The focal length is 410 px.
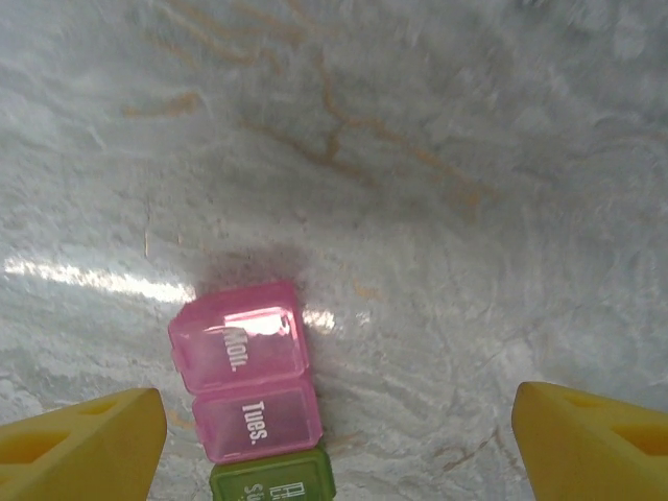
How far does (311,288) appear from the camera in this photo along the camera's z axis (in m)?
0.146

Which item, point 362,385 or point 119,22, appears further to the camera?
point 362,385

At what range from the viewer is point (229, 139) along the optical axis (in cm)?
12.8

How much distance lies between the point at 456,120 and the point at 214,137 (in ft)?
0.256

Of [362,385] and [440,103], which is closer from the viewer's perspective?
[440,103]

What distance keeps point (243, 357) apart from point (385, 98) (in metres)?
0.093

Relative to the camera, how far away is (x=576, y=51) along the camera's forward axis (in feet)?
0.427

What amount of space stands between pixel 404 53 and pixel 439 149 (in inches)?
1.26

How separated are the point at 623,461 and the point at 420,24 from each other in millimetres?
120

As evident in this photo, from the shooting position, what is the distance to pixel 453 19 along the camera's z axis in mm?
124

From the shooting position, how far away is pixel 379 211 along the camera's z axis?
0.140 metres

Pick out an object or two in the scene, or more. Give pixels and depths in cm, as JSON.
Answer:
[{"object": "bench", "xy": [470, 157], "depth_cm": 13.7}, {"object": "containers", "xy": [251, 381], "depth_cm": 13.0}]

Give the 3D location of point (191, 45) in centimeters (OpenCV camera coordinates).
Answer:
(-4.2, -6.1, 11.9)

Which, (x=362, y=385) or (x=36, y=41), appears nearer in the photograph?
(x=36, y=41)

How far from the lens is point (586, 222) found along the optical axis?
0.149 metres

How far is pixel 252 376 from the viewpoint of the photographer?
0.129 metres

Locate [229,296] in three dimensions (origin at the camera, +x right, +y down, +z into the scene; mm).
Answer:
(-35, 15, 132)

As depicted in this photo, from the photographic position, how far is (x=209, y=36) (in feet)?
0.390
